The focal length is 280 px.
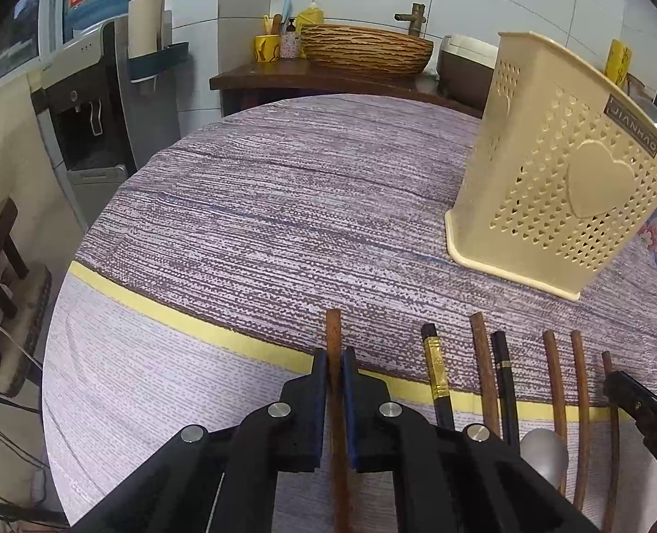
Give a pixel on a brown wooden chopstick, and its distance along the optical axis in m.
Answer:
(333, 329), 0.137 m

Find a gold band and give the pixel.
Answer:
[435,366]

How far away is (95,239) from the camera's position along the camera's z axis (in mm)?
169

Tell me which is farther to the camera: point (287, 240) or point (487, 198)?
point (287, 240)

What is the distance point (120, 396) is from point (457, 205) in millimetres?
245

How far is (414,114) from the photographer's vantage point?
38.6cm

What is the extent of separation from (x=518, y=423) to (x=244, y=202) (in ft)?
0.742

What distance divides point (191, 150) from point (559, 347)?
1.207 feet

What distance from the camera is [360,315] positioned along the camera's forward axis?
0.479 feet

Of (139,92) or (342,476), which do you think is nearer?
(342,476)

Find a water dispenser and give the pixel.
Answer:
[90,113]

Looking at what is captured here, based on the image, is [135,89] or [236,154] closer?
[236,154]

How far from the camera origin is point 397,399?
11.6cm

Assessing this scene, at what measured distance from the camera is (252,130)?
0.289 m

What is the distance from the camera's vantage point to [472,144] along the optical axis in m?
0.335

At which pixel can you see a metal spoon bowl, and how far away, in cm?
[543,453], 8.7 cm

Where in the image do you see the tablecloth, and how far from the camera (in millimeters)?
[288,196], 209 millimeters

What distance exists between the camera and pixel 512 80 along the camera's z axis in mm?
96

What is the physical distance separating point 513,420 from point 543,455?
0.029 meters

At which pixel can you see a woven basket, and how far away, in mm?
[366, 49], 525 mm

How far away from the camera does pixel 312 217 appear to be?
19.5 centimetres

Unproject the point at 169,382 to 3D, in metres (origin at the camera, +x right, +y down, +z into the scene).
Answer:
(-0.077, 0.055, 0.112)

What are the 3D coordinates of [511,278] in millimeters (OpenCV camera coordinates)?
(129, 6, 169)
